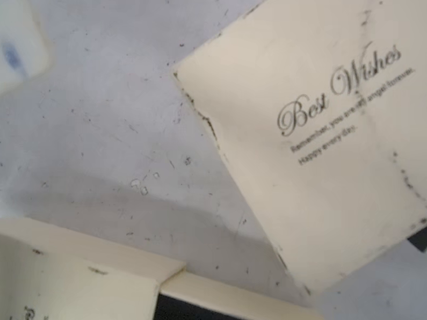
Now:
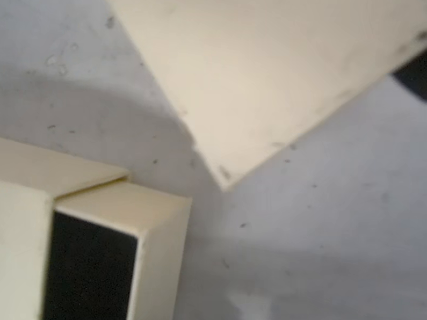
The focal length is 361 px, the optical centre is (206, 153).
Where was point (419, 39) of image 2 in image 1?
[422, 222]
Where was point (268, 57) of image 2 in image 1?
[335, 221]
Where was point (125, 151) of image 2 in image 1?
[193, 257]
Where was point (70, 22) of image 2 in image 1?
[156, 157]
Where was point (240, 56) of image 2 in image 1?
[317, 218]
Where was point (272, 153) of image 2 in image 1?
[337, 279]
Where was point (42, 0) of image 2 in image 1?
[133, 138]
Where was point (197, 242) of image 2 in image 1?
out of view
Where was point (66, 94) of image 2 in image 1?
[147, 210]
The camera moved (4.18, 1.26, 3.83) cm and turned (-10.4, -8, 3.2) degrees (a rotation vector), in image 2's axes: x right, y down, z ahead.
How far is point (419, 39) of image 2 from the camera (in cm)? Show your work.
In image 1: (422, 222)
Lens distortion: small, but non-square pixels can throw off triangulation
Estimated depth ≈ 5.3 cm
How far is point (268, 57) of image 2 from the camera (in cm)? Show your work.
In image 1: (335, 221)
Lens distortion: small, but non-square pixels can throw off triangulation
Estimated depth ≈ 6.2 cm
